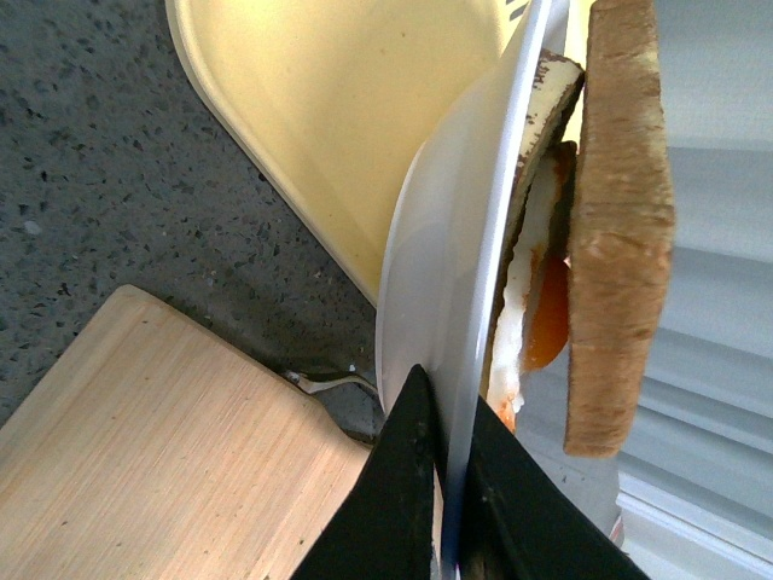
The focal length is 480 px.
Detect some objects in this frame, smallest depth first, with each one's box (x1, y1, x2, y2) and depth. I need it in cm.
- sandwich: [481, 0, 675, 457], 7.8 cm
- wooden cutting board: [0, 286, 367, 580], 12.4 cm
- yellow tray: [167, 0, 523, 303], 15.5 cm

